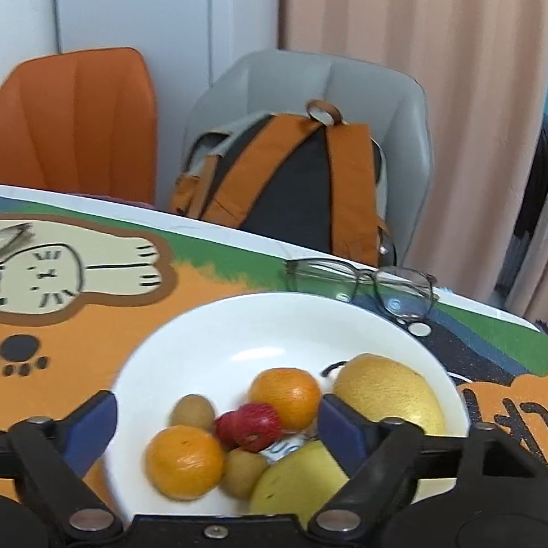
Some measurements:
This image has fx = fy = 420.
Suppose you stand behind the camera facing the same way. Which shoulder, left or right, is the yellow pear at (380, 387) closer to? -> Right.
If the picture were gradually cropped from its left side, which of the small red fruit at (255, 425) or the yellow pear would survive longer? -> The yellow pear.
